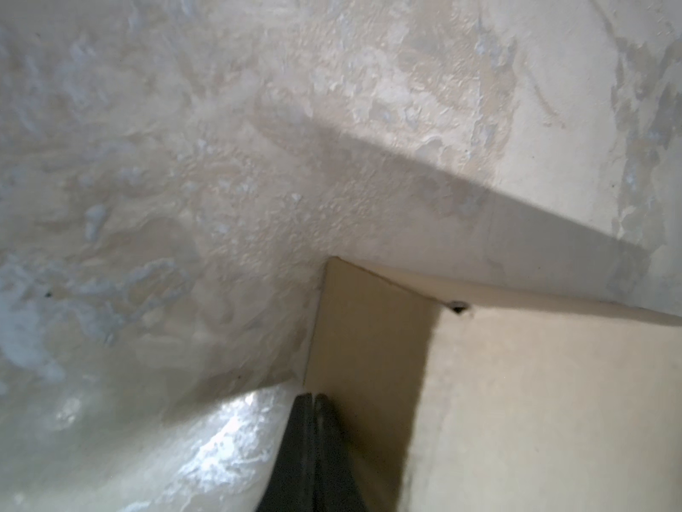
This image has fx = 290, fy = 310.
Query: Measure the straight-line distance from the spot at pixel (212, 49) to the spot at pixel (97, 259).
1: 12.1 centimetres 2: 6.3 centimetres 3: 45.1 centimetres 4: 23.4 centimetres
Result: 2
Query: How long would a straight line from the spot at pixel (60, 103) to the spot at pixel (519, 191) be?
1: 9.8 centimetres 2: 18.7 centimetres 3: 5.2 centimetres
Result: 2
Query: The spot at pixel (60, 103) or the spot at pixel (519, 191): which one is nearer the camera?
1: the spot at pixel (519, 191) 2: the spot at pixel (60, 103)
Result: 2
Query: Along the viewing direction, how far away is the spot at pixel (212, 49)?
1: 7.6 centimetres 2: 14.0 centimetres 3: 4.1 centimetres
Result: 1
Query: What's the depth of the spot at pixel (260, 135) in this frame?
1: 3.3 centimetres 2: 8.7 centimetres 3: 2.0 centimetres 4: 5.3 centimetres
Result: 2
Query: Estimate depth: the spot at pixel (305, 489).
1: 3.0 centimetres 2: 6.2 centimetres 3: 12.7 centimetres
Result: 2
